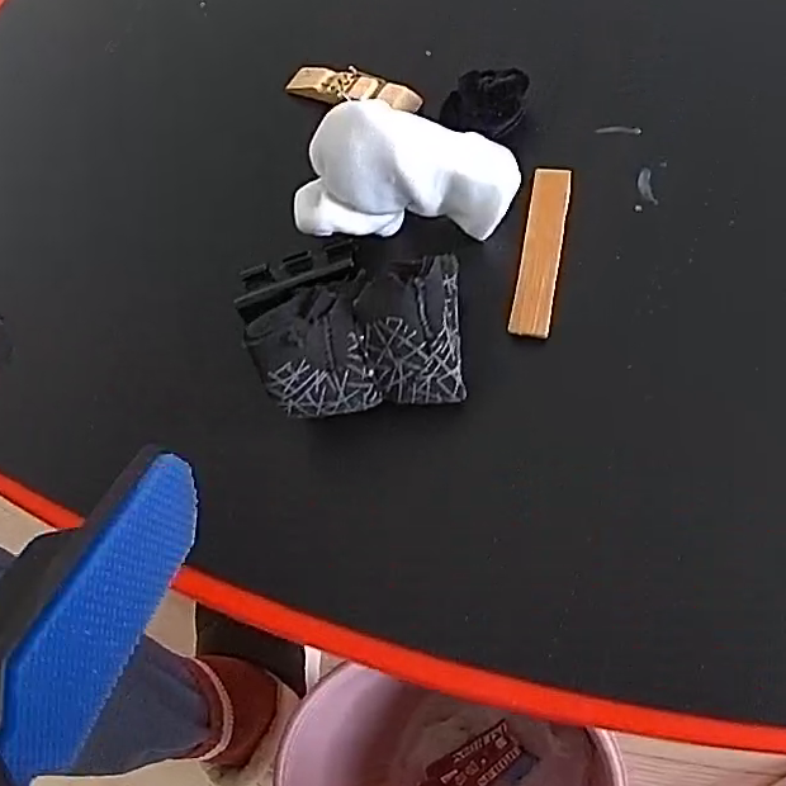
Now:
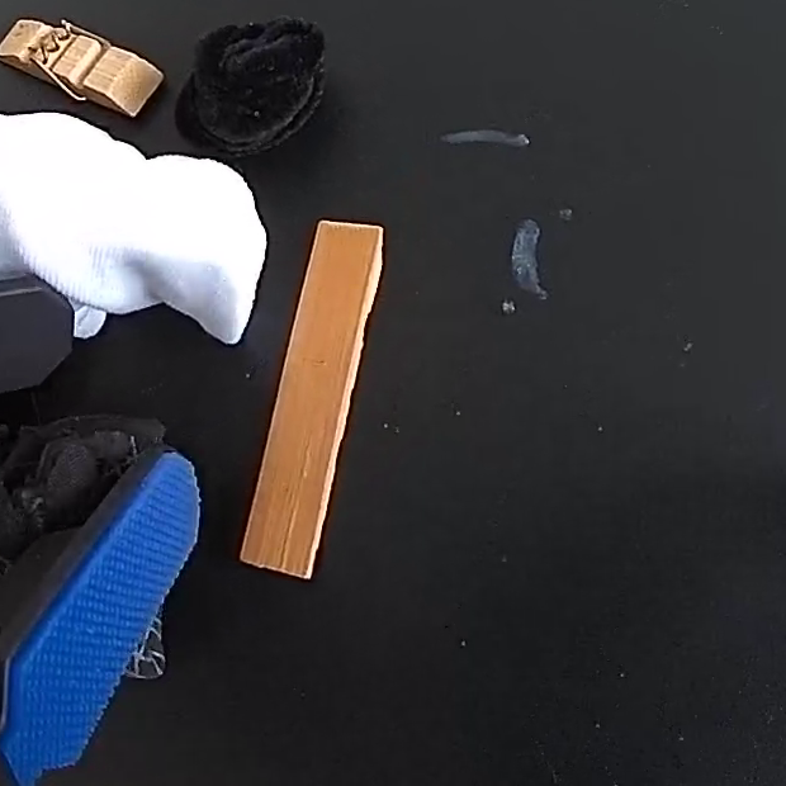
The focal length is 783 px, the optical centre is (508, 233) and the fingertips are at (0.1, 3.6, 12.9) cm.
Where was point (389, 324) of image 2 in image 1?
[576, 218]
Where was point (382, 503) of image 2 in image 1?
[580, 302]
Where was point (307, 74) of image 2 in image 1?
[522, 95]
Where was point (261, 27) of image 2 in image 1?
[495, 71]
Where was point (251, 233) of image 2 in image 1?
[513, 170]
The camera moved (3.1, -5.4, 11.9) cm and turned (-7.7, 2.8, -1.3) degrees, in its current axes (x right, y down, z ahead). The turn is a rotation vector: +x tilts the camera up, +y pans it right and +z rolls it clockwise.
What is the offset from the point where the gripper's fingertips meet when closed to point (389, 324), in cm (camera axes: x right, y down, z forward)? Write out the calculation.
Match in image 1: (576, 218)
Lens distortion: small
With the camera's turn undone = (576, 218) rotated by (7.7, -2.8, 1.3) degrees = (540, 113)
Disparity in y = 113 − 324 = -211 px
Pixels from centre = 113 − 233 = -120 px
Depth = (focal length × move down − pixels from centre × move ahead) ÷ disparity = (783 × (-5.4) − (-120) × 11.9) ÷ (-211) = (-4228.2 − (-1428)) ÷ (-211) = -2800.2 ÷ (-211) = 13.3 cm
Right of the camera = (x − centre x) × depth ÷ focal length = (389 − 508) × 13.3 ÷ 783 = -2.0 cm
Down from the camera = (y − centre y) × depth ÷ focal length = (324 − 233) × 13.3 ÷ 783 = 1.5 cm
Offset = (right, down, depth) − fingertips = (-2.0, 1.5, 13.3) − (0.1, 3.6, 12.9) = (-2.1, -2.1, 0.4) cm
Would closing now pinch that exact spot? no
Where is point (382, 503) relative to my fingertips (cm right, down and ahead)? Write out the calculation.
Match in image 1: (580, 302)
Lens distortion: small
With the camera's turn undone = (580, 302) rotated by (7.7, -2.8, 1.3) degrees = (541, 198)
Disparity in y = 198 − 503 = -305 px
Pixels from centre = 198 − 233 = -35 px
Depth = (focal length × move down − pixels from centre × move ahead) ÷ disparity = (783 × (-5.4) − (-35) × 11.9) ÷ (-305) = (-4228.2 − (-416.5)) ÷ (-305) = -3811.7 ÷ (-305) = 12.5 cm
Right of the camera ≈ -2.1 cm
Down from the camera ≈ 4.6 cm
Offset = (right, down, depth) − fingertips = (-2.1, 4.6, 12.5) − (0.1, 3.6, 12.9) = (-2.2, 1.0, -0.4) cm
Would closing now pinch that exact spot? maybe
